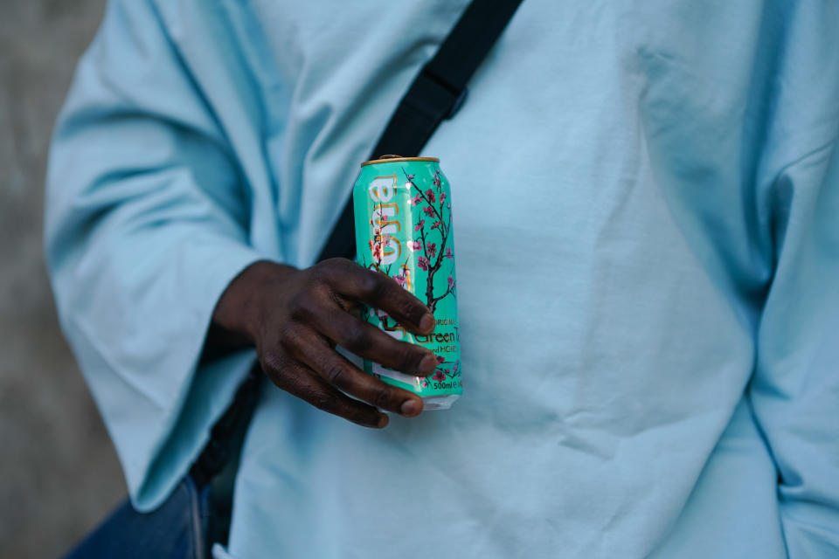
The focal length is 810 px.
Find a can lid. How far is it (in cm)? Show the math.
Pixel: (397, 159)
Edge pixels: (361, 164), (439, 159)
Size in the image = sqrt((439 - 361)^2 + (164 - 159)^2) = 78 px
Real size ≈ 5.1 cm
Depth = focal length * real size / size in the image = 810 * 5.1 / 78 = 53.0 cm
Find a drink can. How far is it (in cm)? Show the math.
Pixel: (412, 262)
Edge pixels: (392, 155), (438, 409)
Size in the image = sqrt((438 - 392)^2 + (409 - 155)^2) = 258 px
Real size ≈ 16.9 cm
Depth = focal length * real size / size in the image = 810 * 16.9 / 258 = 53.1 cm
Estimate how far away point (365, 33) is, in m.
0.662
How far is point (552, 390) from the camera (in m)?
0.601
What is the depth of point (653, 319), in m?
0.615
